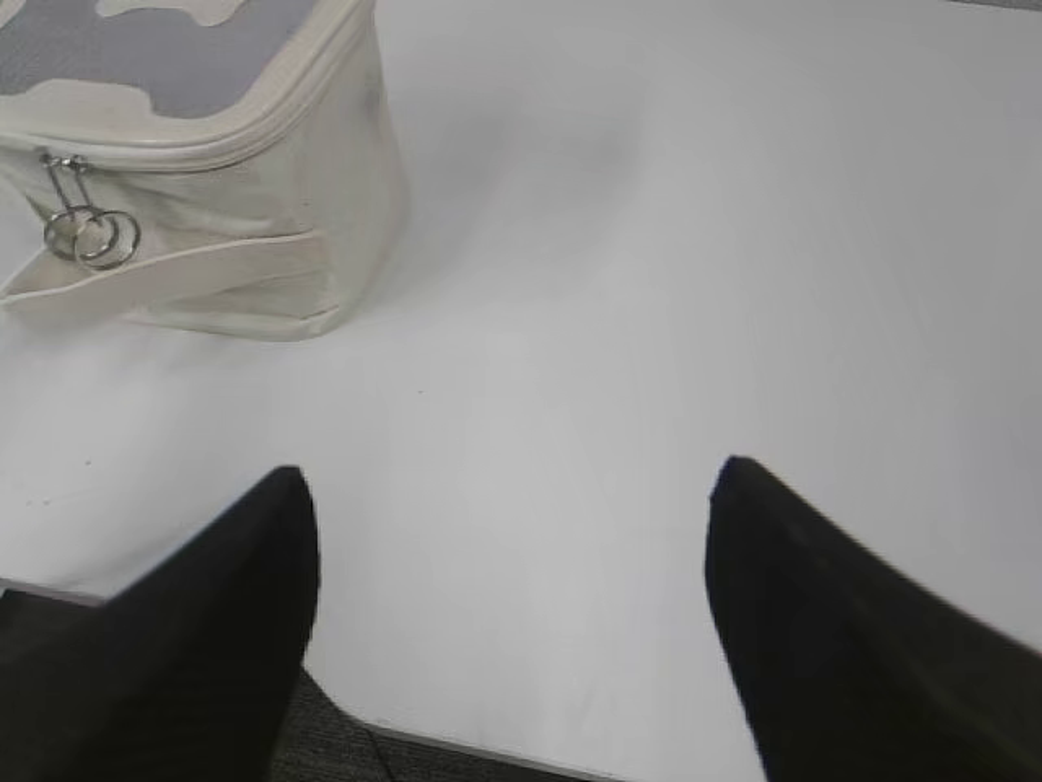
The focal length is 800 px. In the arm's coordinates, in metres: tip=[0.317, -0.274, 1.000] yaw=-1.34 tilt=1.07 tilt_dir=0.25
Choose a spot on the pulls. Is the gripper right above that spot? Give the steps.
Pulls: pixel (90, 240)
Where the gripper would land: below the image
Gap right in the image ≈ -0.188 m
Gap up in the image ≈ 0.211 m
Image right, in the arm's axes = (cos(yaw), sin(yaw)) = (cos(-1.34), sin(-1.34)) = (0.229, -0.973)
Image up, in the arm's axes = (-sin(yaw), cos(yaw)) = (0.973, 0.229)
Move = gap right × image right + gap up × image up = -0.188 × (0.229, -0.973) + 0.211 × (0.973, 0.229) = (0.162, 0.231) m
New position = tip + move = (0.317, -0.274) + (0.162, 0.231) = (0.479, -0.043) m
Distance to move = √(0.162² + 0.231²) = 0.282 m
Lined up (within 0.02 m)? 0.282 ≥ 0.02, so no
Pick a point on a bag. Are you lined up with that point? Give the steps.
Bag: pixel (230, 196)
Where the gripper would land: below the image
Gap right in the image ≈ -0.118 m
Gap up in the image ≈ 0.206 m
Image right, in the arm's axes = (cos(yaw), sin(yaw)) = (cos(-1.34), sin(-1.34)) = (0.229, -0.973)
Image up, in the arm's axes = (-sin(yaw), cos(yaw)) = (0.973, 0.229)
Move = gap right × image right + gap up × image up = -0.118 × (0.229, -0.973) + 0.206 × (0.973, 0.229) = (0.173, 0.162) m
New position = tip + move = (0.317, -0.274) + (0.173, 0.162) = (0.490, -0.112) m
Distance to move = √(0.173² + 0.162²) = 0.237 m
Lined up (within 0.02 m)? 0.237 ≥ 0.02, so no
